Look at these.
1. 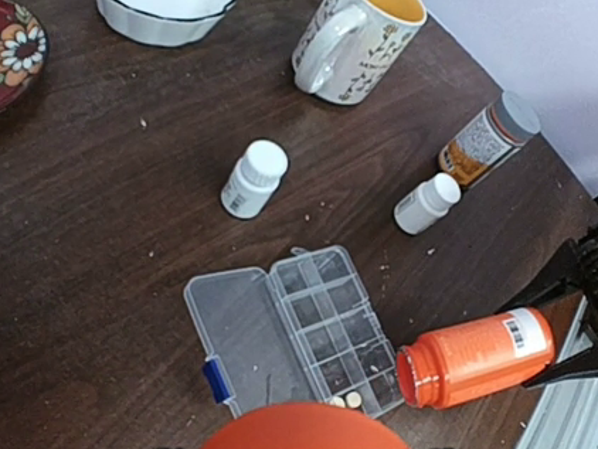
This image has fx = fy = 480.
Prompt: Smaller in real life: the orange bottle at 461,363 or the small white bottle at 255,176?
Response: small white bottle

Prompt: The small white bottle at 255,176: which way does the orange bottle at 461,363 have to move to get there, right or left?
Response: left

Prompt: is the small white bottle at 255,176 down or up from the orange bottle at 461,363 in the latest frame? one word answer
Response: up

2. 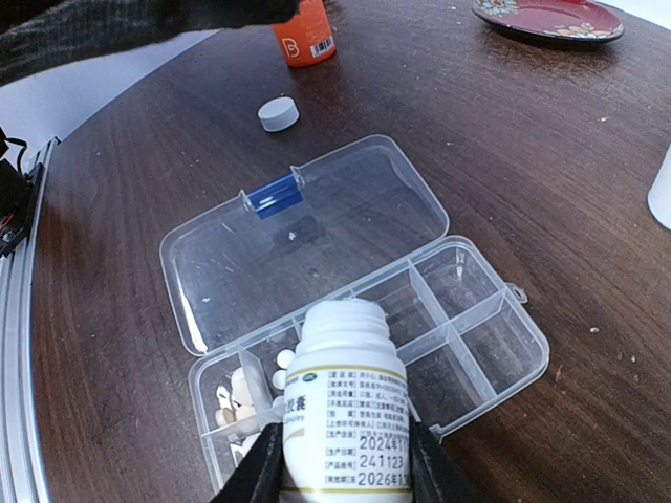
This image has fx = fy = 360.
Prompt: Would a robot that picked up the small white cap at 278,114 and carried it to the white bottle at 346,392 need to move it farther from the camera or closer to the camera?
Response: closer

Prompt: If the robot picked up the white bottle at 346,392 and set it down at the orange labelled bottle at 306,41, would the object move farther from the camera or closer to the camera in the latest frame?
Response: farther

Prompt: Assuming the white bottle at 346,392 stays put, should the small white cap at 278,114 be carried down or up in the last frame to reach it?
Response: down

